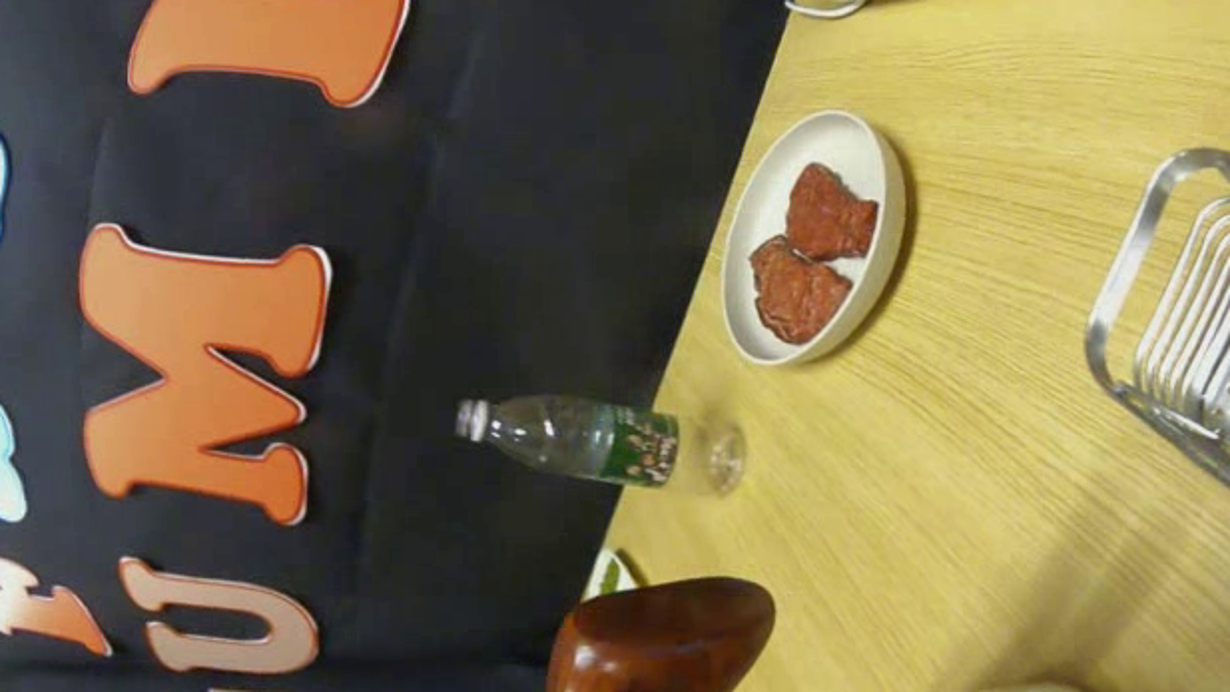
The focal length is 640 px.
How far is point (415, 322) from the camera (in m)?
0.61
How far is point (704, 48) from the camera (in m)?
0.51
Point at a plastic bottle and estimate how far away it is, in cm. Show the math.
Pixel: (583, 437)
Endpoints: (456, 418), (742, 464)
Size in the image = sqrt((742 - 456)^2 + (464 - 418)^2) = 290 px
Real size ≈ 21.3 cm
Distance = focal length * real size / size in the image = 640 * 21.3 / 290 = 47.0 cm
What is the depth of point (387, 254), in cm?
56.5
